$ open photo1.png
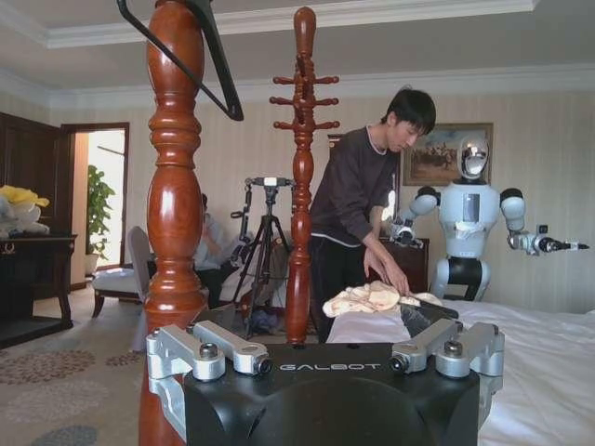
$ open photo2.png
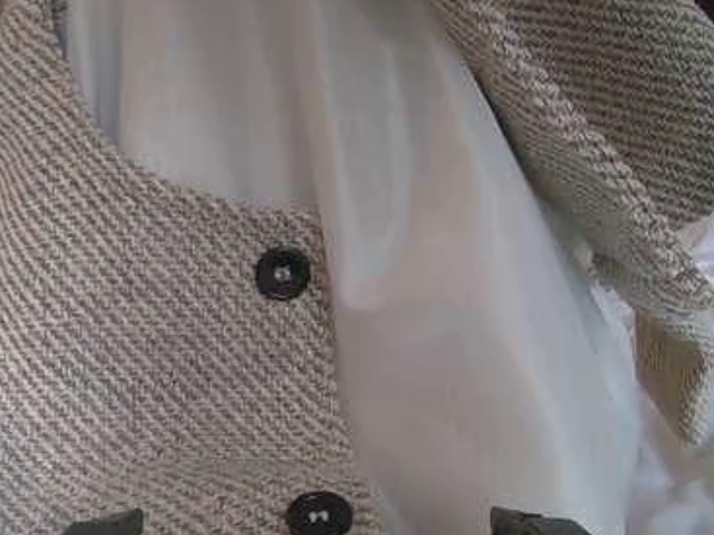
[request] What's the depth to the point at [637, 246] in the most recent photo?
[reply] roughly 0.28 meters
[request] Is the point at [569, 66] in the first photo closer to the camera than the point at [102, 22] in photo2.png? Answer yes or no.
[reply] no
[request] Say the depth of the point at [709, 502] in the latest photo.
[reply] roughly 0.44 meters
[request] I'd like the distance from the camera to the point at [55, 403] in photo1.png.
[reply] roughly 1.85 meters
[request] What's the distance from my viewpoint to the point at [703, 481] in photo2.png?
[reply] roughly 0.47 meters
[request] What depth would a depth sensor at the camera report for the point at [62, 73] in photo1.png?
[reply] roughly 3.94 meters
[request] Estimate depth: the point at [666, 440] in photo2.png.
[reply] roughly 0.53 meters
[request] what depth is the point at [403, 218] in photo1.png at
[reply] roughly 1.99 meters
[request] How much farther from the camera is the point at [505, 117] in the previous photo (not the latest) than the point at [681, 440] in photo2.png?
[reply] 2.96 meters
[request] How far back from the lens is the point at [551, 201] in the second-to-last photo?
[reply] roughly 3.39 meters
